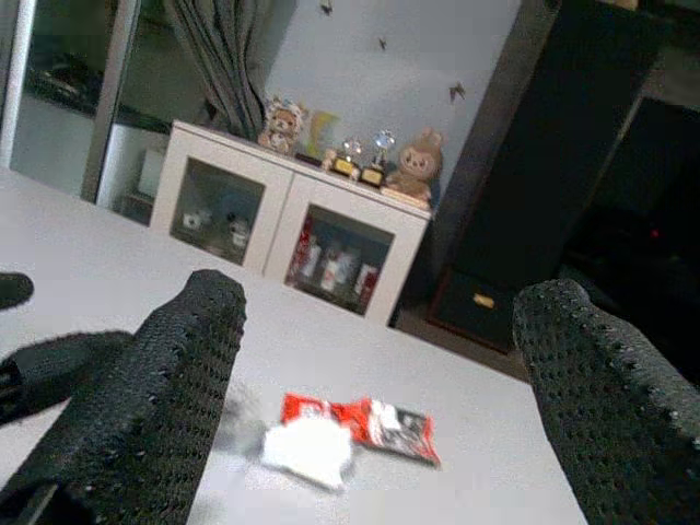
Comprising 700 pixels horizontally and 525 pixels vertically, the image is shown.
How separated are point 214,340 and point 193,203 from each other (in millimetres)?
1236

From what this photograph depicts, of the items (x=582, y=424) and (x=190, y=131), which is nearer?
(x=582, y=424)

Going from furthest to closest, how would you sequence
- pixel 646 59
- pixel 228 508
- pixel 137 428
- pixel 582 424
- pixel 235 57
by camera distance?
pixel 235 57, pixel 646 59, pixel 228 508, pixel 582 424, pixel 137 428

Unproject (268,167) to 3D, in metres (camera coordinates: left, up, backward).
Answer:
(0.202, 0.232, -1.100)

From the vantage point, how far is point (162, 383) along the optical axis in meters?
0.061

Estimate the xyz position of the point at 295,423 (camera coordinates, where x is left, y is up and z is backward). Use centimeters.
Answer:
(4.3, -13.0, -35.3)

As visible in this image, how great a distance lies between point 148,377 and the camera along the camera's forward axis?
0.061 m

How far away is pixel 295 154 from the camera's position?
1.356m

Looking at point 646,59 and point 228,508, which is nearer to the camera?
point 228,508

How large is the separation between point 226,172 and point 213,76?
435 mm

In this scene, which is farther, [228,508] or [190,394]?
[228,508]

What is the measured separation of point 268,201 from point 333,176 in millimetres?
175

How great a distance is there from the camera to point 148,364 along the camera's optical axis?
0.063 metres

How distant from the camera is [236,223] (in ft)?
4.296

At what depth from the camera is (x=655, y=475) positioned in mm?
61

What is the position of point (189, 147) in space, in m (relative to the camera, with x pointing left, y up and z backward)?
(0.408, 0.290, -1.122)

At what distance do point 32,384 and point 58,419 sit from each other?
13.0cm

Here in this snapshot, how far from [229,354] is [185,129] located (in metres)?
1.153

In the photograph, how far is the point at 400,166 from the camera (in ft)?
4.327

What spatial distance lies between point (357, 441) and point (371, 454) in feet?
0.055

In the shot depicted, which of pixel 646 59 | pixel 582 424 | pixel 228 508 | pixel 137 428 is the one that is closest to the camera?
pixel 137 428

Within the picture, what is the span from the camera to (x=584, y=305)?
82mm

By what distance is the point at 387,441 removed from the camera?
1.366 feet
